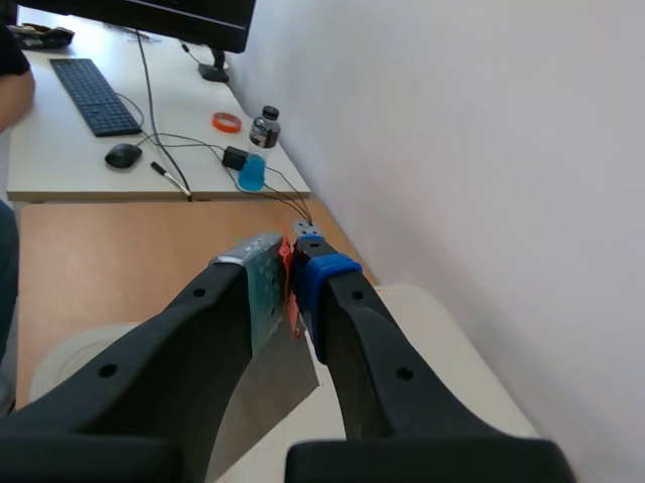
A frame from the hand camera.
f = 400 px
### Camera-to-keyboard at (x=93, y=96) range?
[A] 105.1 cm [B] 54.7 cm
A

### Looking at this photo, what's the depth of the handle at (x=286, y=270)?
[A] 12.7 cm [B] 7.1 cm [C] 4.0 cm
A

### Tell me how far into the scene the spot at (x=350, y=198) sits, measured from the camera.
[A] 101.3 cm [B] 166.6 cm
A

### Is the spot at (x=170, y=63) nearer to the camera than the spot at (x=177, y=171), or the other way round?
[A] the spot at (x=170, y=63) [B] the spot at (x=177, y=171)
B

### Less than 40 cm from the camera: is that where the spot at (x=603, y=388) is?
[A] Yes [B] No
B

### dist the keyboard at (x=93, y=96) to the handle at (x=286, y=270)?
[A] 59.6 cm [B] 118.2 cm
B

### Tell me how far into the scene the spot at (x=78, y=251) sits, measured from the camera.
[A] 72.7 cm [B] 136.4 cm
A

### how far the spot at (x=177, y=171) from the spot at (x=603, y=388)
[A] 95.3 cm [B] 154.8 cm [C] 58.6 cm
A

